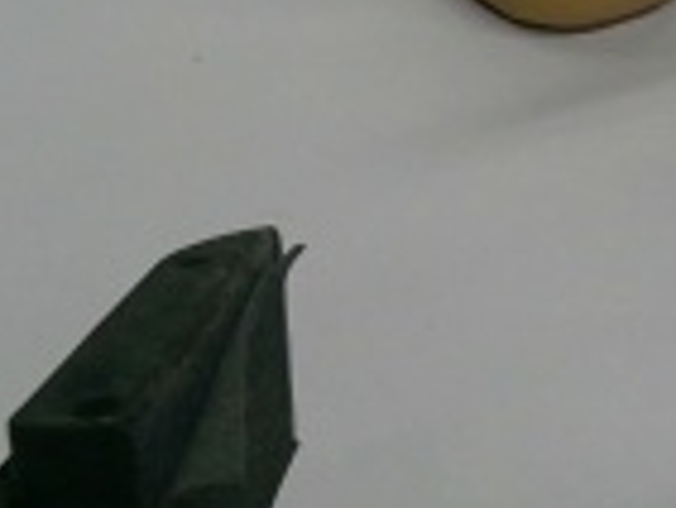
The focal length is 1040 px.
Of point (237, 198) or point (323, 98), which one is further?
point (323, 98)

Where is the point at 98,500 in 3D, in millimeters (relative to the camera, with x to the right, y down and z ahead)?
(-15, 16, 71)

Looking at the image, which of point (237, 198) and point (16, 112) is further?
point (16, 112)

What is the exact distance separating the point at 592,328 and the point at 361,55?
0.376 ft

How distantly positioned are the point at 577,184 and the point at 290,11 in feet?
0.348

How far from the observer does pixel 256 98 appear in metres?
0.283

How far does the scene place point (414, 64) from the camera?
297 millimetres

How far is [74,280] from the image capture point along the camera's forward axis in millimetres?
233

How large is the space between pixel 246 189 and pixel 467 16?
103 millimetres

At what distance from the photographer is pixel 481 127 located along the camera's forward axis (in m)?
0.277

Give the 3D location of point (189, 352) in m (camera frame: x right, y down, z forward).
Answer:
(-0.010, 0.007, 0.079)

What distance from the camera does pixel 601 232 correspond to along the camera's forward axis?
0.814 ft

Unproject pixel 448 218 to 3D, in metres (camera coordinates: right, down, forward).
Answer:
(0.027, -0.009, 0.250)

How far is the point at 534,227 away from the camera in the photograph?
0.248 metres

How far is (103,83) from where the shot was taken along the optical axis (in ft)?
0.935

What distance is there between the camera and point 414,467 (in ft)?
0.651

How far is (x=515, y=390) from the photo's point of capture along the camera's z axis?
0.696 ft

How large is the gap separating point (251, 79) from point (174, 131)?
0.030m

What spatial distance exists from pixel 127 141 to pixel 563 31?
5.28 inches

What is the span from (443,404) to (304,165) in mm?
80
